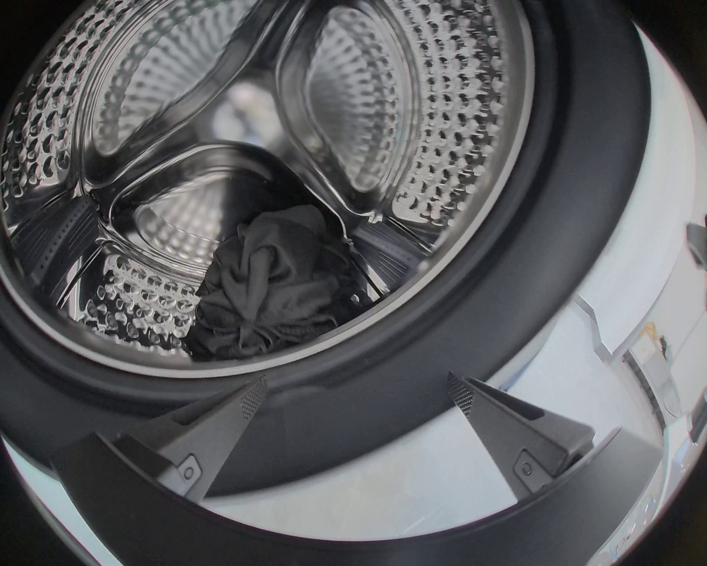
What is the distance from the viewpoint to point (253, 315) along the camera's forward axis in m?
0.12

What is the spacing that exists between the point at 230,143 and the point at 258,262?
17.1cm

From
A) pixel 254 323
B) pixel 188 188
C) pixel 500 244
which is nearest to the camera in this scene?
pixel 500 244

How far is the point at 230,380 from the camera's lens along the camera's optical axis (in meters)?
0.10

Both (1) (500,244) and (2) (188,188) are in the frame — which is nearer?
(1) (500,244)

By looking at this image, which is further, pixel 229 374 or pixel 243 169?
pixel 243 169

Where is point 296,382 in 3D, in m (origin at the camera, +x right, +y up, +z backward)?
(-0.034, -0.060, -0.104)

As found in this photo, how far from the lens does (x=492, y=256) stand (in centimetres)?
10.0

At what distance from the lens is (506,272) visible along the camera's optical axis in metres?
0.10

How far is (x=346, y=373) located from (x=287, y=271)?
8.4cm

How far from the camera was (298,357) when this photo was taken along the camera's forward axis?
11.4cm

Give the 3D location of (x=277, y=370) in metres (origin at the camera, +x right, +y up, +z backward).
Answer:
(-0.047, -0.054, -0.106)

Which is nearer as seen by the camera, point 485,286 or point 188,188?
point 485,286

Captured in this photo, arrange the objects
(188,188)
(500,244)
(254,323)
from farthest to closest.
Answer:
(188,188), (254,323), (500,244)

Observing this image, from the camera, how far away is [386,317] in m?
0.12

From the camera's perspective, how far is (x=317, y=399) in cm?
10.1

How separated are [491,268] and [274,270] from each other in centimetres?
14.6

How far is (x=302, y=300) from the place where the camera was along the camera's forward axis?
0.467ft

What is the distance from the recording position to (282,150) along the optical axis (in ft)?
0.67

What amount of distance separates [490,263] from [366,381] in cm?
10.3

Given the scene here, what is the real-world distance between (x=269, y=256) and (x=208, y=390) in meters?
0.10

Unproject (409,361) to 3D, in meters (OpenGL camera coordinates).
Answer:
(0.033, -0.047, -0.106)

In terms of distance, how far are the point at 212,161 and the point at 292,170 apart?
10.3cm
